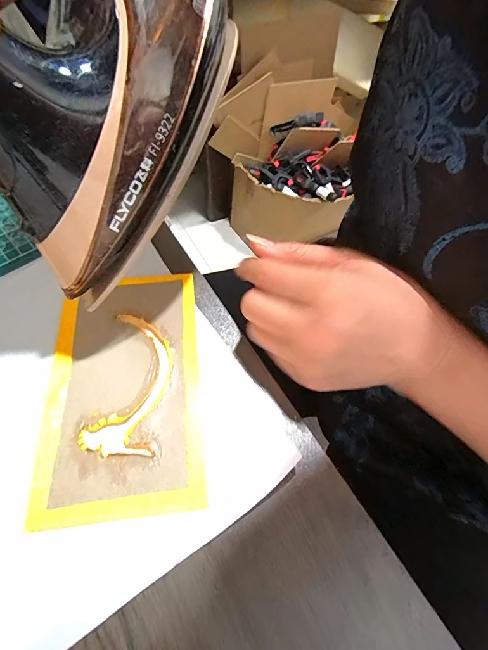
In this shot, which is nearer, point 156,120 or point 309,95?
point 156,120

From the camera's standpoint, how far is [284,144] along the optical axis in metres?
1.052

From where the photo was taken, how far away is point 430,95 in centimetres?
15.7

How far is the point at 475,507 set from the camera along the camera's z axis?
0.929 ft

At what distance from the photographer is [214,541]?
176mm

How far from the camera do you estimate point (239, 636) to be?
0.161 m

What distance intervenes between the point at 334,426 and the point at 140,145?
279 millimetres

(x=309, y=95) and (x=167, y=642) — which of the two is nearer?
(x=167, y=642)

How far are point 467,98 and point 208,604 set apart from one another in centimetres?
25.5

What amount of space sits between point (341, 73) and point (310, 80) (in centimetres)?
10.1

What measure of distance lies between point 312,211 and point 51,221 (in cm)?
120.4

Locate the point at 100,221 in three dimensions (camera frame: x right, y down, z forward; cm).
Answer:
(-7.4, -5.3, 18.3)

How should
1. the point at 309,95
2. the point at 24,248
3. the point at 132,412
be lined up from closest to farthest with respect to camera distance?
the point at 132,412 < the point at 24,248 < the point at 309,95

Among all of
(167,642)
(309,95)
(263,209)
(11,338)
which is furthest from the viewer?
(263,209)

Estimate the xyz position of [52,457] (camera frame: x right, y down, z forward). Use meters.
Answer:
(-0.104, 0.072, 0.193)

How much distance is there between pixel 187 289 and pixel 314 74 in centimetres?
107.0

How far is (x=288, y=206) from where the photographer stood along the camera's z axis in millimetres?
1271

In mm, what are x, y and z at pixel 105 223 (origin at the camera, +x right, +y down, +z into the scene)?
(-72, -52, 184)

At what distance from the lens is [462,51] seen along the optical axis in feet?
0.480

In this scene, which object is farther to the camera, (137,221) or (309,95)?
(309,95)

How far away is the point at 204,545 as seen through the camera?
175 millimetres

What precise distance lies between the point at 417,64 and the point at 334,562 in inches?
9.27

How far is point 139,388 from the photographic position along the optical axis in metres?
0.216
